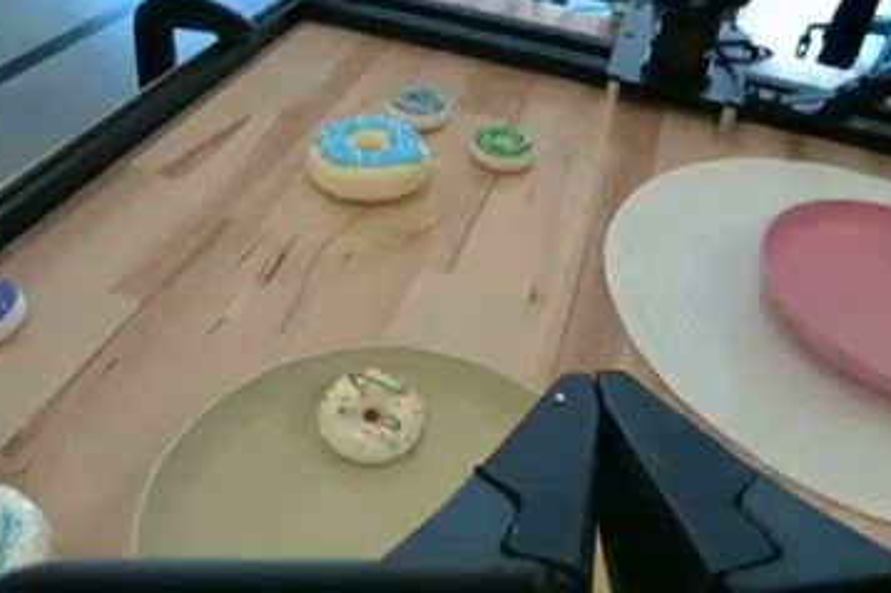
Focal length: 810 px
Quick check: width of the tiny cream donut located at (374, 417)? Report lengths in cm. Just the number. 4.7
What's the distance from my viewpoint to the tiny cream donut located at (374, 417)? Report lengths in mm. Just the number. 377
